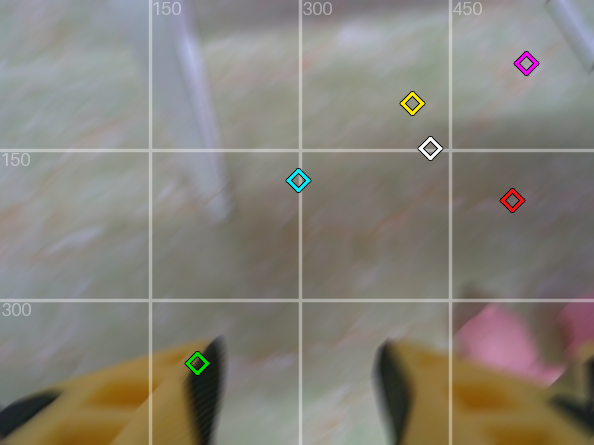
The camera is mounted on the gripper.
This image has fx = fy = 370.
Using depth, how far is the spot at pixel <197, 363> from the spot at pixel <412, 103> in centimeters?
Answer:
Around 21.7 centimetres, point to point.
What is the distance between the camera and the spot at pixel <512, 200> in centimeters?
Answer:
Maybe 21.8 centimetres.
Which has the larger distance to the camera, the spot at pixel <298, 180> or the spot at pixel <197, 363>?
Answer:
the spot at pixel <298, 180>
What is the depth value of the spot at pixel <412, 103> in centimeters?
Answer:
It's 23.8 centimetres away.
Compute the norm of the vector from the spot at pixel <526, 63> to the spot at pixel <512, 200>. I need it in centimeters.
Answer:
Roughly 11.3 centimetres in a straight line.
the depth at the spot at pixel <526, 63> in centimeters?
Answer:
25.7 centimetres.
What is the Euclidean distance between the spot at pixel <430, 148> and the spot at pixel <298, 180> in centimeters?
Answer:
~8.6 centimetres
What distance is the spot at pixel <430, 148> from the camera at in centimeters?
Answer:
The depth is 22.7 centimetres.
